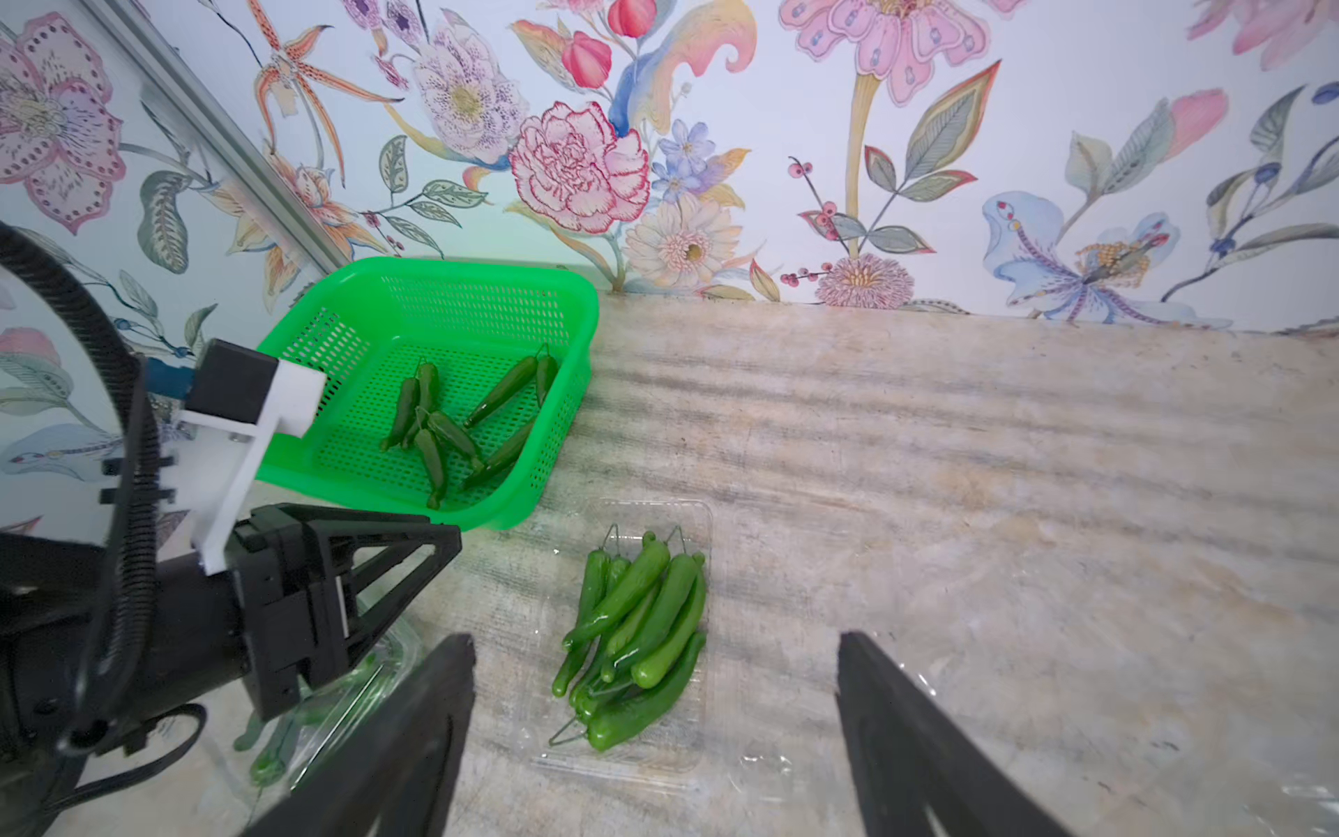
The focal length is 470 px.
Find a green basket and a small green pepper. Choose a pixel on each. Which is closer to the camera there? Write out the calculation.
Green basket: pixel (388, 315), depth ≈ 59.5 cm
Small green pepper: pixel (513, 381), depth ≈ 51.2 cm
Compare the depths: 51.2 < 59.5
Closer: small green pepper
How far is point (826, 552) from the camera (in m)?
0.383
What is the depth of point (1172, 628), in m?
0.315
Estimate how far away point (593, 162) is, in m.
0.462
